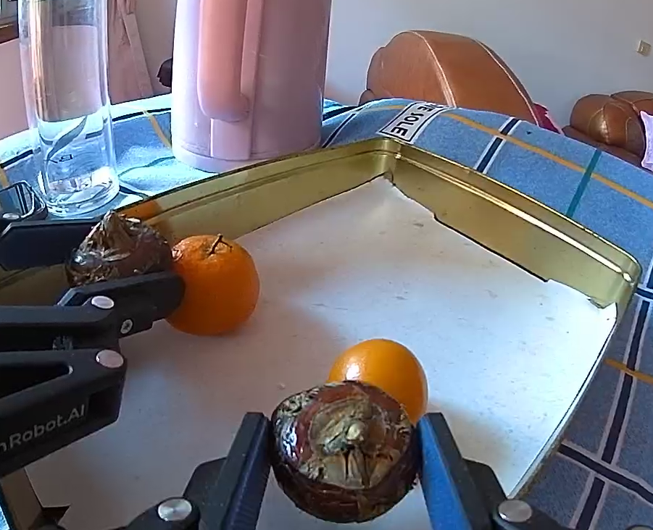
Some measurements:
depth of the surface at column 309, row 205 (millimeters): 285
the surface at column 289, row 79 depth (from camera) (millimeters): 321
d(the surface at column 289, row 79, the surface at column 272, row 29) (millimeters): 45
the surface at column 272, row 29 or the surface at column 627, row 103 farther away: surface at column 627, row 103
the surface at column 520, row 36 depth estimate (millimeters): 2008
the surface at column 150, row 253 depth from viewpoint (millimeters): 155
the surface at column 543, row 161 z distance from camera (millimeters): 315
